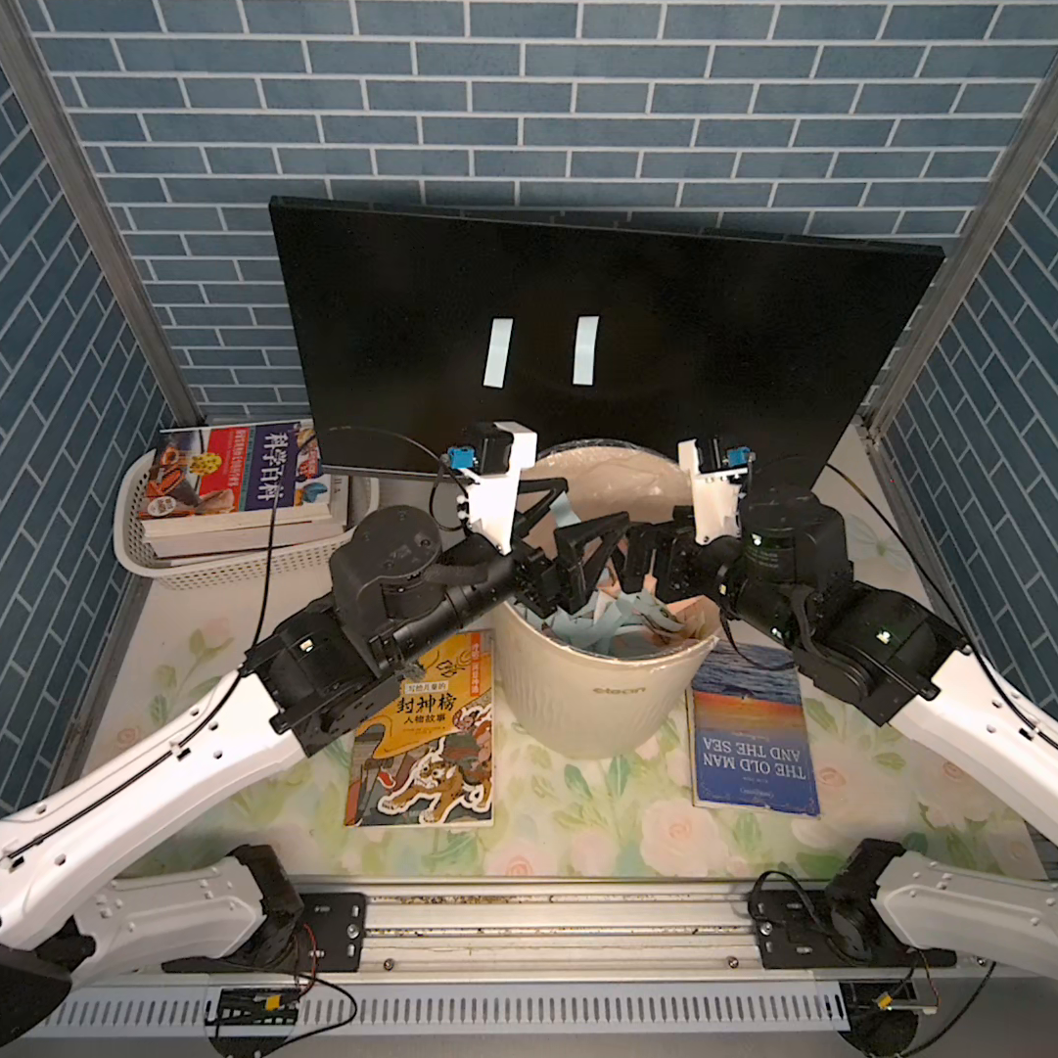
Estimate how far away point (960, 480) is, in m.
1.060
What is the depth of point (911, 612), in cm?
50.6
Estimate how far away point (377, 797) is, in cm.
83.1
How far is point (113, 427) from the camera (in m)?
1.034
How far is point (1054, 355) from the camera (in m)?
0.875
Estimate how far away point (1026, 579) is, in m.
0.926
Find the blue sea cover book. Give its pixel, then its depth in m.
(750, 748), 0.864 m
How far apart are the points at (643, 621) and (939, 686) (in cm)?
39.5
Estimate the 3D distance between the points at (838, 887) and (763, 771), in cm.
16.8
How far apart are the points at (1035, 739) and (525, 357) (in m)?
0.516
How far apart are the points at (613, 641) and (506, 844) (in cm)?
25.7
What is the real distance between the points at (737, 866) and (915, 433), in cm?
75.8
